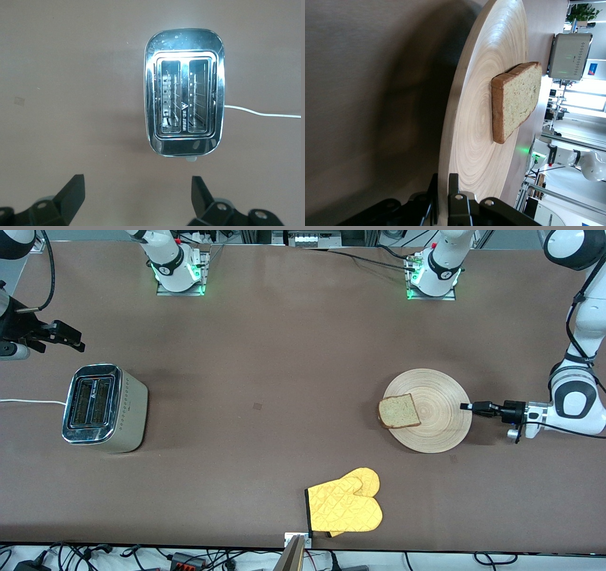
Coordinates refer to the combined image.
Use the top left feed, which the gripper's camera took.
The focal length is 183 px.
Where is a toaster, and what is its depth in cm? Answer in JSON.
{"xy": [184, 92], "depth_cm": 35.2}
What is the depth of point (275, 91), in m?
0.526
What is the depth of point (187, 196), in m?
0.590
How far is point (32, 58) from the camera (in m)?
0.520
